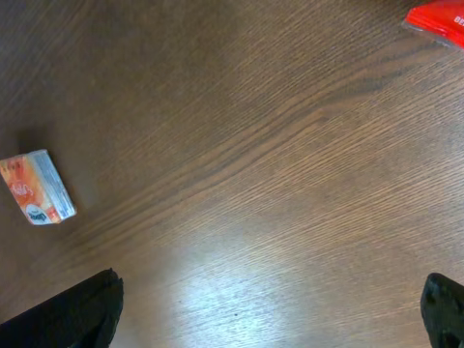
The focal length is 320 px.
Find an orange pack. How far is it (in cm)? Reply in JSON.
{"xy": [27, 169], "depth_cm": 30.5}
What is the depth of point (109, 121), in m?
0.289
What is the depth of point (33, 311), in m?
0.067
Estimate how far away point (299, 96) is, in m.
0.231
